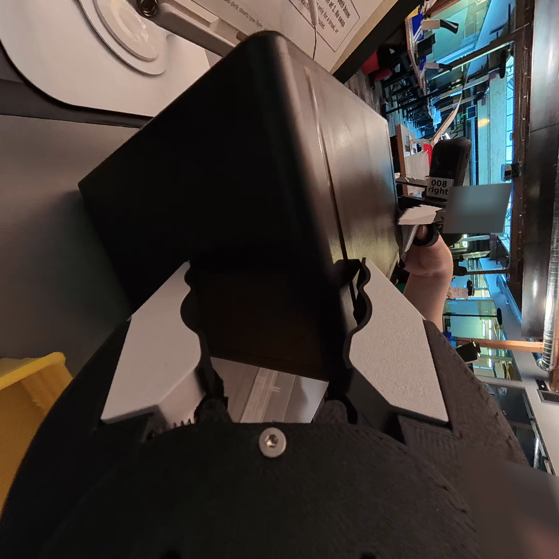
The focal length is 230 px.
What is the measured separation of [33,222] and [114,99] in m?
0.144

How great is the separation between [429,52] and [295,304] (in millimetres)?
5773

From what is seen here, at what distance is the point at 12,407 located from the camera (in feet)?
0.553

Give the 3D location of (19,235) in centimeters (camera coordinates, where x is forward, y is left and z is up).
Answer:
(17.6, 19.5, 3.3)

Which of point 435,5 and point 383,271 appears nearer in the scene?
point 383,271

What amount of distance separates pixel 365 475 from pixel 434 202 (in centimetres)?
39.0

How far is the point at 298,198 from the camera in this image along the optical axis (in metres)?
0.098

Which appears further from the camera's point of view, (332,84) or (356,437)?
(332,84)

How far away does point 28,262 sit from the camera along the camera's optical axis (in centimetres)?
17.9

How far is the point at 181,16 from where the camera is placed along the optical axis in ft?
0.441

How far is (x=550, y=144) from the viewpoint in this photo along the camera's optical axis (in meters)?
4.204

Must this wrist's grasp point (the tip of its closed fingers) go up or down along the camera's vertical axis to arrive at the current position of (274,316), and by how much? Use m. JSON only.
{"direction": "down", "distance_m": 0.035}

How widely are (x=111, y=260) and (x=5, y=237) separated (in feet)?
0.211

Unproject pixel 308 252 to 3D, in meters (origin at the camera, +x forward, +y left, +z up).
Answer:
(0.105, -0.013, 0.012)

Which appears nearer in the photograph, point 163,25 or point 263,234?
point 263,234

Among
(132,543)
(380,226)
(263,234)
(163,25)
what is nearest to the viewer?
(132,543)

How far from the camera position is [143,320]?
0.088m

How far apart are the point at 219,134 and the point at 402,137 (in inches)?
81.42

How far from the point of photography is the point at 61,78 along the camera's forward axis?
0.198 meters

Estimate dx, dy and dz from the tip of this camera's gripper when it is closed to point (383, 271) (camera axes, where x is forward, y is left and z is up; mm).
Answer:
(45, -88, -8)

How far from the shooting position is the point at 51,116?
0.194 metres

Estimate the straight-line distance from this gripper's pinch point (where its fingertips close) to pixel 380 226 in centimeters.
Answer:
10.1

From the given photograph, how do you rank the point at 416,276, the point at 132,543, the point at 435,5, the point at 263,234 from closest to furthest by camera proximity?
the point at 132,543
the point at 263,234
the point at 416,276
the point at 435,5

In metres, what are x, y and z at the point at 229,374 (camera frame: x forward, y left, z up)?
(0.335, 0.072, -0.136)

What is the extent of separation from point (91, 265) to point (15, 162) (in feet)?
0.289

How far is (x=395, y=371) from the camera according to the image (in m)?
0.069

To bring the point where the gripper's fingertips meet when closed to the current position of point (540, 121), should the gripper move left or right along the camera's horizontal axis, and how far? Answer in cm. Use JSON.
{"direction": "right", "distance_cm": 471.6}
